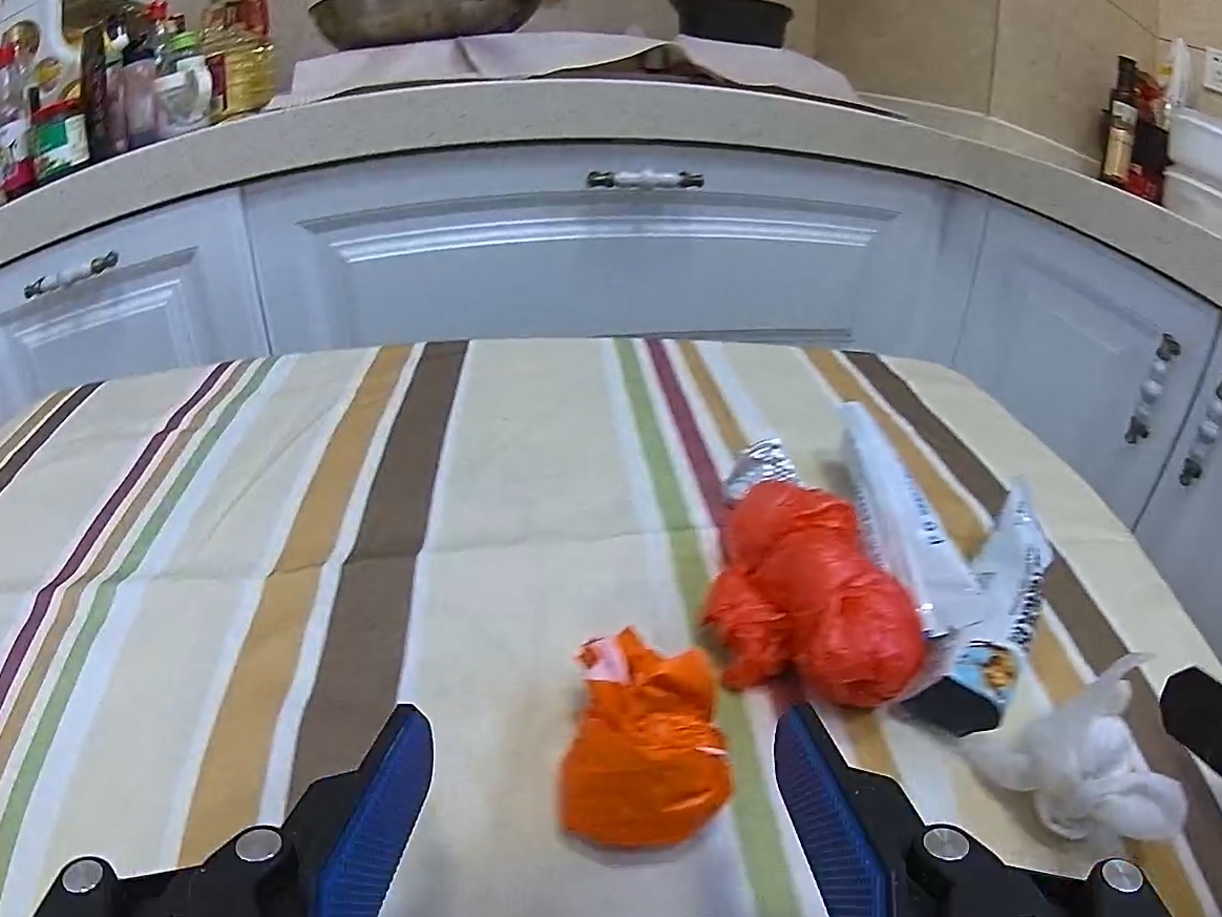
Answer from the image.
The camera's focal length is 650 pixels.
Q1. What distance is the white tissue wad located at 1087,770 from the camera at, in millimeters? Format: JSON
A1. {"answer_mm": 134}

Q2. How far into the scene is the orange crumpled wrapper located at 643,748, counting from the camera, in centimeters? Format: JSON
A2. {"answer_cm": 14.6}

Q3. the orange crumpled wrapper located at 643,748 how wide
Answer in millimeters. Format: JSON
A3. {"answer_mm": 38}

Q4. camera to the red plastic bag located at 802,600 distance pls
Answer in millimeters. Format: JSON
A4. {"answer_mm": 182}

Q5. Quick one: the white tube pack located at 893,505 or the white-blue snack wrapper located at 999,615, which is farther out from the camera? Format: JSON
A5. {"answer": "white tube pack"}

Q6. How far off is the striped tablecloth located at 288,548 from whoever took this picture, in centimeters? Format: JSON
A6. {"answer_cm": 24.5}

